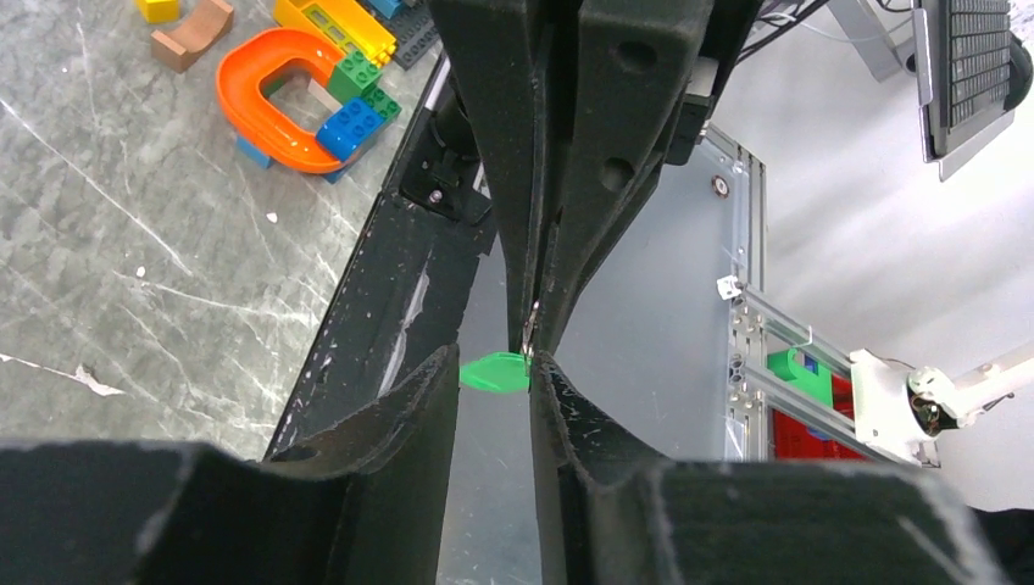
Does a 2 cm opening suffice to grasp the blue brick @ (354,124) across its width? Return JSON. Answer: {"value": false}
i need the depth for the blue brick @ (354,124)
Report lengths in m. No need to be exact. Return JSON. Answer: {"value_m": 0.46}
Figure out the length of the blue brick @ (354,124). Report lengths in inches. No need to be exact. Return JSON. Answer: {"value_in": 2}
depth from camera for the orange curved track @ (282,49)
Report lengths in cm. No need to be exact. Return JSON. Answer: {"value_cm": 47}
